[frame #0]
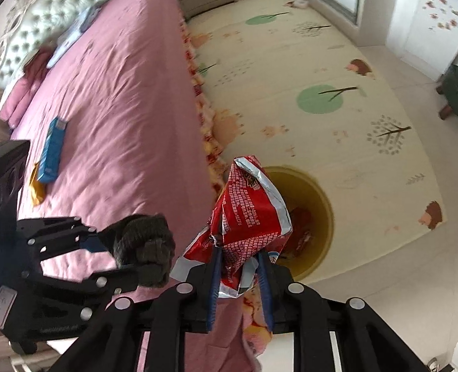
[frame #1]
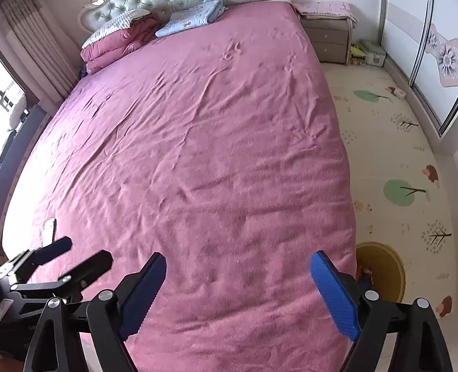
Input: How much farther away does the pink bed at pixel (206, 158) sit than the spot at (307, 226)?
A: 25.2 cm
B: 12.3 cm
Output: B: 12.3 cm
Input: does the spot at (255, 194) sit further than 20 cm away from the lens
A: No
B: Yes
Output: B: Yes
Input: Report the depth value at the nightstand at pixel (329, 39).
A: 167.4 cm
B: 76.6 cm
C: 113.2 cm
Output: C: 113.2 cm
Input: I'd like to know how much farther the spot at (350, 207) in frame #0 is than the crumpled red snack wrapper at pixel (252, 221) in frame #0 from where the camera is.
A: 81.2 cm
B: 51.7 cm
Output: B: 51.7 cm
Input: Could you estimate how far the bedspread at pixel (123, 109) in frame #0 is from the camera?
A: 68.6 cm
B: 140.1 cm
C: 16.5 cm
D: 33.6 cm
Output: D: 33.6 cm
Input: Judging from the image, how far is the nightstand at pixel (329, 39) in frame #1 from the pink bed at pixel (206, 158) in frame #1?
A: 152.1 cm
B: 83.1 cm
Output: A: 152.1 cm
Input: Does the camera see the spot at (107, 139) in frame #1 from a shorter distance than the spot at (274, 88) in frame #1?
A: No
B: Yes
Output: A: No
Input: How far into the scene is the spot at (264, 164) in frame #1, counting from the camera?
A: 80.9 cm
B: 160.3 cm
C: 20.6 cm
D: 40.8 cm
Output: D: 40.8 cm
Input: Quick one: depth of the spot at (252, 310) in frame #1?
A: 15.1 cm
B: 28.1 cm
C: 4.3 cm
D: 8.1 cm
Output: B: 28.1 cm
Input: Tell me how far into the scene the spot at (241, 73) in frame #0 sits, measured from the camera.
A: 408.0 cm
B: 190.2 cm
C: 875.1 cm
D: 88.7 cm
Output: D: 88.7 cm
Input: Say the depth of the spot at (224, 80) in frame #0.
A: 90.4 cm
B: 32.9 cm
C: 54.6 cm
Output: A: 90.4 cm
